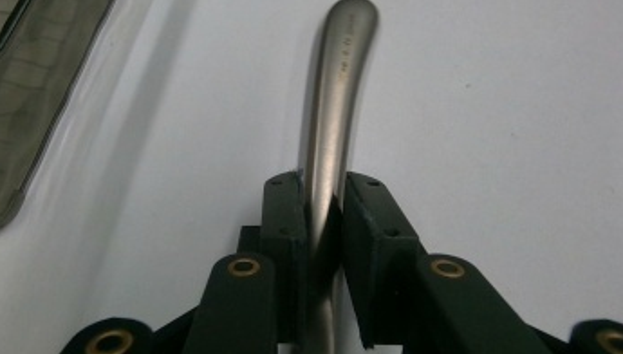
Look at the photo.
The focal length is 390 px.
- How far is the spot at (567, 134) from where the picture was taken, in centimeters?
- about 12.9 centimeters
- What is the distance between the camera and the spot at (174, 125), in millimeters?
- about 126 millimeters
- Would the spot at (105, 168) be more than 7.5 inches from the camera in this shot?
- no
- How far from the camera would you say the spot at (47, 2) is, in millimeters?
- about 111 millimeters
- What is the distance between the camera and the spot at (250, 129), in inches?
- about 5.0 inches
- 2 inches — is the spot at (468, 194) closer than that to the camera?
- no
